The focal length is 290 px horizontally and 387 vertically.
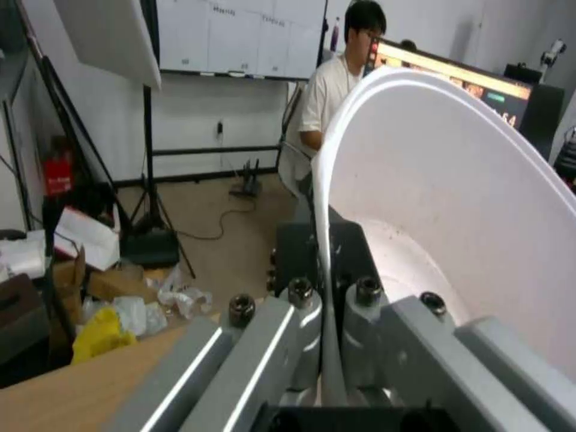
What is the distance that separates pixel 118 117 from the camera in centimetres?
235.5

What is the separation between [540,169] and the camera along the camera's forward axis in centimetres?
20.4

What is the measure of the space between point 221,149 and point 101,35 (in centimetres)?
160.9

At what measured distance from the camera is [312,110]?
5.827ft

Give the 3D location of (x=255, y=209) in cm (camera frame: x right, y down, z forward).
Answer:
(-30.6, -4.3, 279.3)

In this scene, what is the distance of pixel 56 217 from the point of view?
1.705 metres

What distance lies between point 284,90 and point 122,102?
149.8 cm

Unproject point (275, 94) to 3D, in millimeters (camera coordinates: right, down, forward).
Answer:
(-125, -932, 2993)

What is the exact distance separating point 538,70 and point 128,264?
6.704 metres

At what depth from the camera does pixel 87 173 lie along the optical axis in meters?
2.107

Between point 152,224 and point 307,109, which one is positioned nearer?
point 307,109

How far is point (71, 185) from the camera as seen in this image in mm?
2009

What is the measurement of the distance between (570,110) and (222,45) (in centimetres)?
547.0

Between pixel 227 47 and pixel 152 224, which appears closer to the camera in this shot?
pixel 152 224

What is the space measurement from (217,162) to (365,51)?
171.3 centimetres

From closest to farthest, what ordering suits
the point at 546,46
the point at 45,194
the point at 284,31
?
the point at 45,194, the point at 284,31, the point at 546,46

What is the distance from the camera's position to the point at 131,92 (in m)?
2.328

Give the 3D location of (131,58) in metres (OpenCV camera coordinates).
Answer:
(-0.676, -0.509, 1.251)

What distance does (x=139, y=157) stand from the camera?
100.47 inches

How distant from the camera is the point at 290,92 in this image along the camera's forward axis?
296.8cm

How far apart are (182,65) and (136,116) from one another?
54.5cm

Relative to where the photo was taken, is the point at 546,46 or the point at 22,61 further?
the point at 546,46

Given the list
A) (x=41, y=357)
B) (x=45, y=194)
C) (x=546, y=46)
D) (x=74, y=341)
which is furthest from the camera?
(x=546, y=46)
